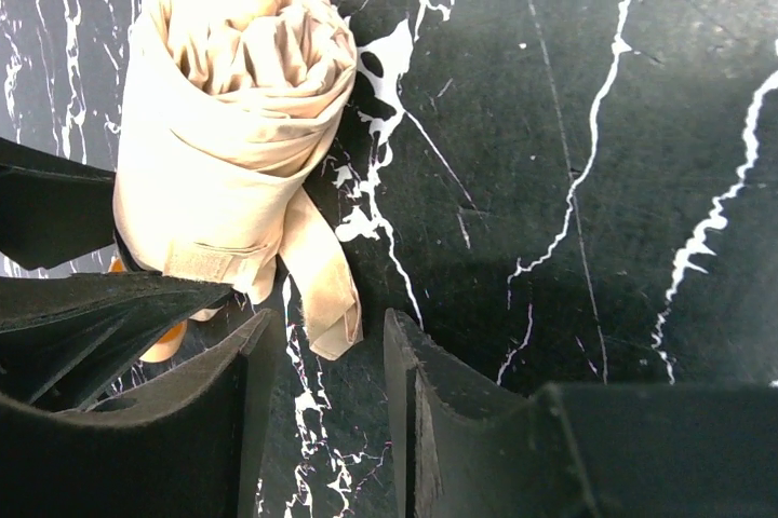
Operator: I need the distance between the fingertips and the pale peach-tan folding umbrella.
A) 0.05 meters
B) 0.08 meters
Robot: B
